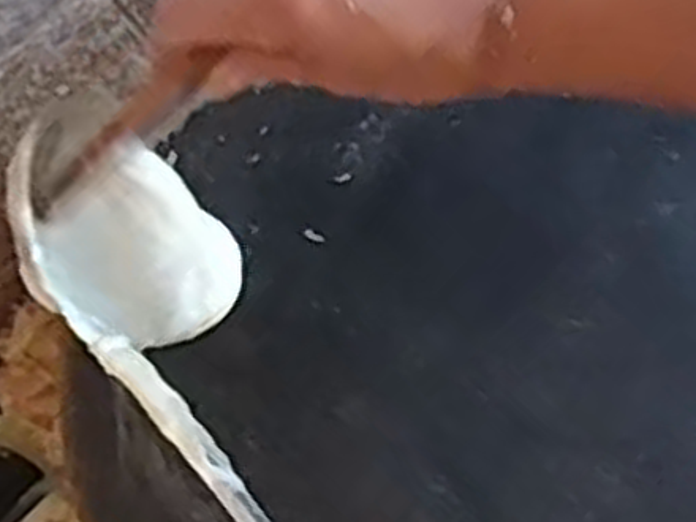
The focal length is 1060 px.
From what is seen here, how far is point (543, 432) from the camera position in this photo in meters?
0.53

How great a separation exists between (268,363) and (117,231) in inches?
3.90

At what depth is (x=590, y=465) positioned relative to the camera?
0.52 metres

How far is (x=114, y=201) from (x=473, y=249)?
175mm

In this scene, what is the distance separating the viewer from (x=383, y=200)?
58.8 cm

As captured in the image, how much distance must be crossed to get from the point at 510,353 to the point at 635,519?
109 millimetres

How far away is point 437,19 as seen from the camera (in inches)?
16.27

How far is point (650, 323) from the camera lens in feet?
1.74

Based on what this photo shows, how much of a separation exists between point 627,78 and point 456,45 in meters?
0.07

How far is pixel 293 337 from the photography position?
57.6cm

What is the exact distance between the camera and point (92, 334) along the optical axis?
487 mm

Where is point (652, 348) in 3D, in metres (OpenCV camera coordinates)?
(0.157, 0.044, 0.527)

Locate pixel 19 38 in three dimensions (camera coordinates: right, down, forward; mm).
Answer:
(-185, -128, 714)

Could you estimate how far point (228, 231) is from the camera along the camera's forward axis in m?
0.60

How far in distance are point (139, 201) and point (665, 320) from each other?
264 millimetres

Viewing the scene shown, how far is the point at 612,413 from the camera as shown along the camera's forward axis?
0.52 meters

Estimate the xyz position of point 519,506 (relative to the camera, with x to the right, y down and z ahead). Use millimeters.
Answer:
(86, 124, 519)
